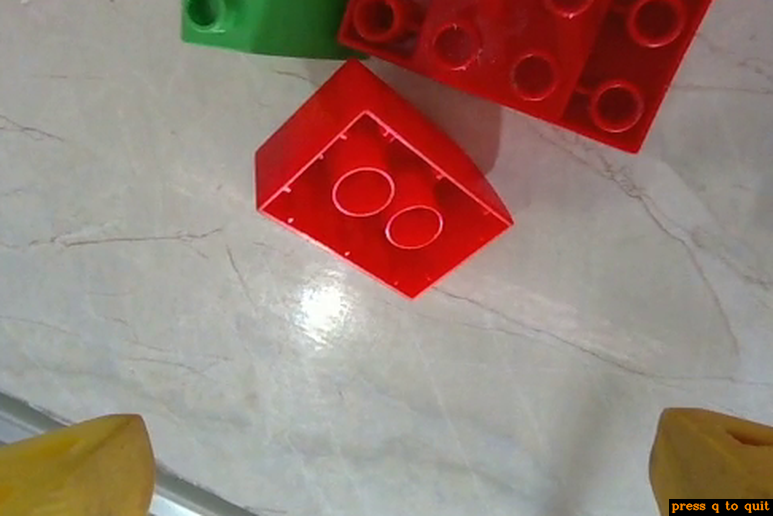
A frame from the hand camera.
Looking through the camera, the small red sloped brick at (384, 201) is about 13.1 centimetres away.
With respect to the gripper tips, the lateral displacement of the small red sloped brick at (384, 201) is 0.3 centimetres to the left.
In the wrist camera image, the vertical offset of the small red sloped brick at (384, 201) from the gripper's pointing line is 1.6 centimetres up.
